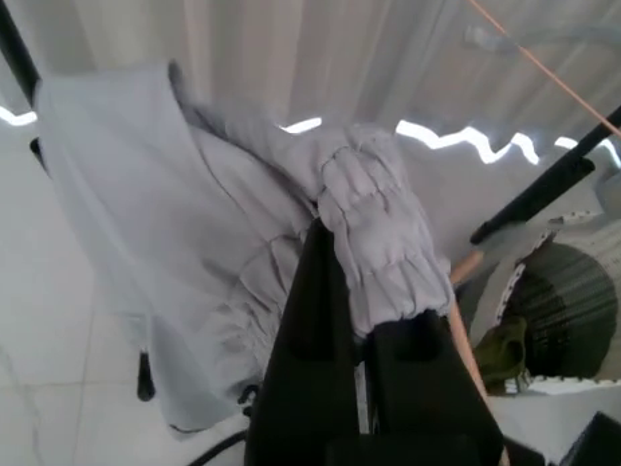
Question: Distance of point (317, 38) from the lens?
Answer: Around 120.6 cm.

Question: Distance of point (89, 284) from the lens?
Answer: Around 115.9 cm.

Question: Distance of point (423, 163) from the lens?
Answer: Around 159.1 cm.

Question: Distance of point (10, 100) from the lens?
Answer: Around 129.2 cm.

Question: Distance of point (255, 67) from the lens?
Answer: Around 129.4 cm.

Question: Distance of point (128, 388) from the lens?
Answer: Around 107.9 cm.

